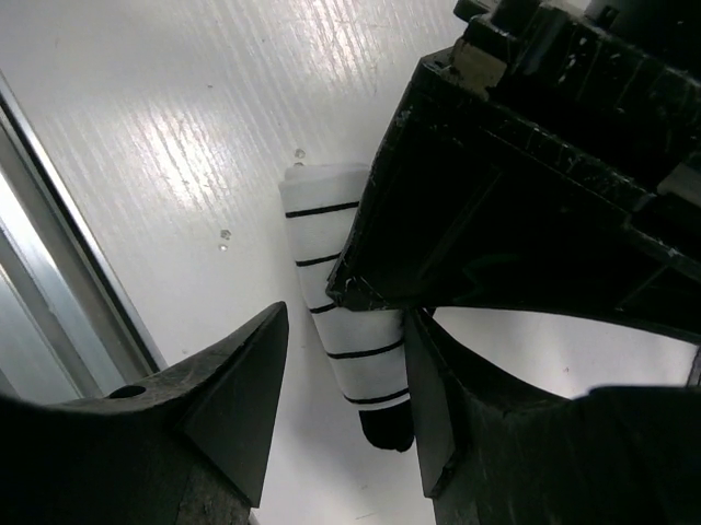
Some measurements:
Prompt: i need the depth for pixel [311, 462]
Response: 190 millimetres.

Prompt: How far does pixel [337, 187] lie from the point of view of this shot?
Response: 144 millimetres.

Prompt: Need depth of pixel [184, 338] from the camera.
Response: 173 millimetres.

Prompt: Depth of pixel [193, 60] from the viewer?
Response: 156 millimetres.

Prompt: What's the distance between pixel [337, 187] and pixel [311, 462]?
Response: 123 millimetres.

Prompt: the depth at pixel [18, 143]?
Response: 154 millimetres.

